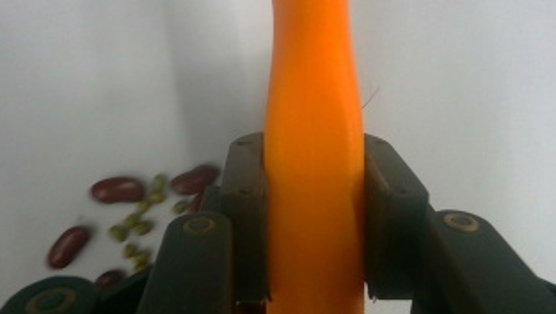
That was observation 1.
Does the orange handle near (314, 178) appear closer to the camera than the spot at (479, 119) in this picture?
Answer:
Yep.
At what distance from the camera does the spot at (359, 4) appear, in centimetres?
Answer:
About 14.5 cm.
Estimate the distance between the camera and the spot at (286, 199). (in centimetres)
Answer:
About 7.2 cm.
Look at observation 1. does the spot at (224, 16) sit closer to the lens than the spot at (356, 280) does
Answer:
Nope.
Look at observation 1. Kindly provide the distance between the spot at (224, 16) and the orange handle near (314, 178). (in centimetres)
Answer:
About 8.2 cm.
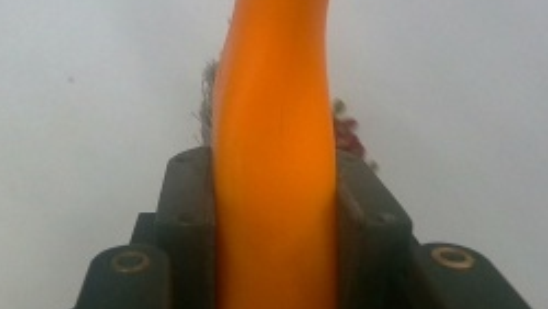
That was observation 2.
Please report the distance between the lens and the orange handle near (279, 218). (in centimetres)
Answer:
About 8.0 cm.
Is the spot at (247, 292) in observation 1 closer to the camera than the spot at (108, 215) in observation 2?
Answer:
Yep.
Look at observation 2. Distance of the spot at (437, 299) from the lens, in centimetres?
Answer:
About 6.7 cm.
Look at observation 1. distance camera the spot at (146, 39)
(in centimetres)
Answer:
About 12.3 cm.
